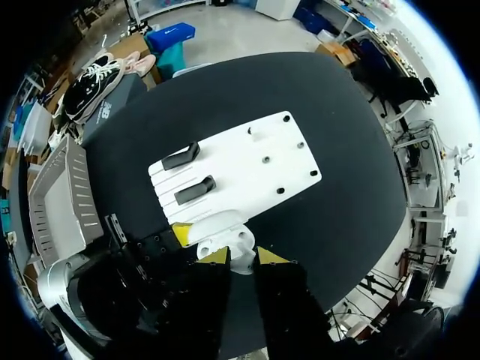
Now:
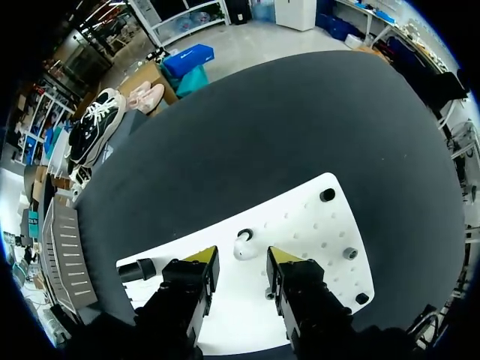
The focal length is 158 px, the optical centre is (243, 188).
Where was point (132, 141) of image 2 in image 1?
[163, 87]
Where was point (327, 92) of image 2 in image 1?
[288, 77]
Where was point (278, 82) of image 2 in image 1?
[262, 68]
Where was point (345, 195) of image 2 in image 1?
[295, 121]
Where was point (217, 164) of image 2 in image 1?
[231, 103]
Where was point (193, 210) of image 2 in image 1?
[218, 123]
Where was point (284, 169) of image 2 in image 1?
[264, 108]
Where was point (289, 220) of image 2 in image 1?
[268, 127]
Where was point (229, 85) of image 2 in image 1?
[234, 65]
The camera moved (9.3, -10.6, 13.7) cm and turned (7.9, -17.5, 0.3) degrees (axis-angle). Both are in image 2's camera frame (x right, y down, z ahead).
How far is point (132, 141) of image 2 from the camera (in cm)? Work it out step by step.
Match in image 1: (163, 87)
Lens distortion: too large to triangulate
Depth ≈ 20.1 cm
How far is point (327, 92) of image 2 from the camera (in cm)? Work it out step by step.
Match in image 1: (288, 77)
Lens distortion: too large to triangulate
Depth ≈ 16.3 cm
